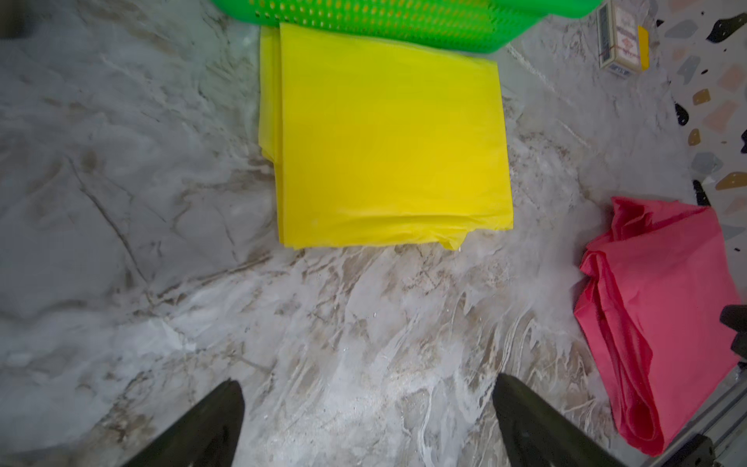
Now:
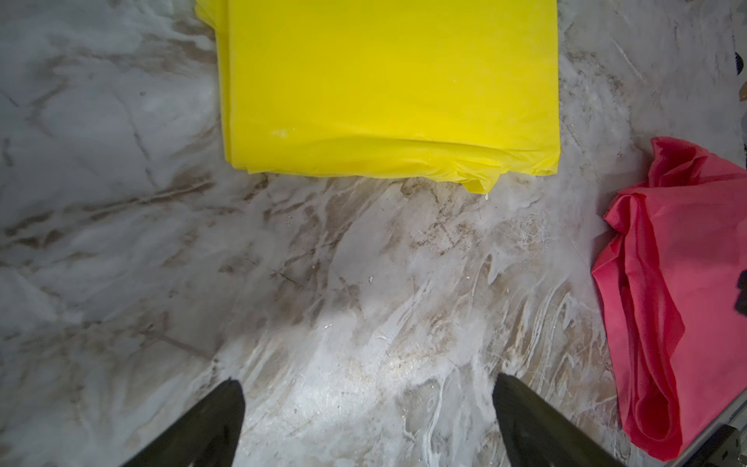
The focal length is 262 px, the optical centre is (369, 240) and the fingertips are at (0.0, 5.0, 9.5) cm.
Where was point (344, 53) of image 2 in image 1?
[354, 166]
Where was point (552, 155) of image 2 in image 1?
[506, 217]
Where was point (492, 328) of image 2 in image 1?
[469, 348]
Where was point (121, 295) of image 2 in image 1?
[217, 332]
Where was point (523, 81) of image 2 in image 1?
[480, 167]
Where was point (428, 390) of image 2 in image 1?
[420, 397]
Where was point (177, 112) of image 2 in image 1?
[250, 214]
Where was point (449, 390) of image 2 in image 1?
[437, 397]
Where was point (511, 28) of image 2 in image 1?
[468, 132]
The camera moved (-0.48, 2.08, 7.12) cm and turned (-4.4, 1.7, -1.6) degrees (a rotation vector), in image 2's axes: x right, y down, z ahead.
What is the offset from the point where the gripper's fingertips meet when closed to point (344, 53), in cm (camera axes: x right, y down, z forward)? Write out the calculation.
Same point in image 1: (354, 166)
Lens distortion: small
With the camera's turn undone = (354, 166) rotated by (4.4, -1.7, 1.6) degrees = (348, 143)
Shift in y = 143 − 53 = 90 px
Pixels from centre = 143 − 240 = -97 px
Depth = (focal length × move down − pixels from centre × move ahead) / shift = (262 × 2.08 − (-97) × 7.12) / 90 = (544.96 − (-690.64)) / 90 = 1235.6 / 90 = 13.7 cm
Right of the camera ≈ -1.4 cm
Down from the camera ≈ -9.2 cm
From the fingertips = (right, down, depth) − fingertips = (-1.4, -9.2, 13.7) − (0.0, 5.0, 9.5) = (-1.4, -14.2, 4.2) cm
If I closed now, would that point be between the fingertips? no
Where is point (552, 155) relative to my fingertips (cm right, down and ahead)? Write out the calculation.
Same point in image 1: (506, 217)
Lens distortion: small
With the camera's turn undone = (506, 217) rotated by (4.4, -1.7, 1.6) degrees = (498, 201)
Shift in x = 498 − 552 = -54 px
Pixels from centre = 498 − 369 = 129 px
Depth = (focal length × move right − pixels from centre × move ahead) / shift = (262 × (-0.48) − 129 × 7.12) / (-54) = (-125.76 − 918.48) / (-54) = -1044.24 / (-54) = 19.3 cm
Right of the camera ≈ 13.5 cm
Down from the camera ≈ -5.9 cm
From the fingertips = (right, down, depth) − fingertips = (13.5, -5.9, 19.3) − (0.0, 5.0, 9.5) = (13.5, -10.9, 9.8) cm
If I closed now, would that point be between the fingertips? no
